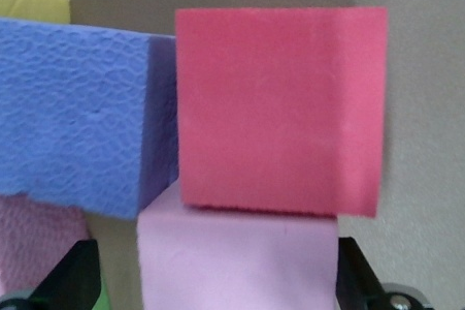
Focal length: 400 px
### lateral delta fingertips to the pink block at (x=280, y=86)
2.1 cm to the right, roughly.

### Vertically, in the gripper's view, how far is the pink block at (x=280, y=86) from the jaws' center line?
You need 6.9 cm up.

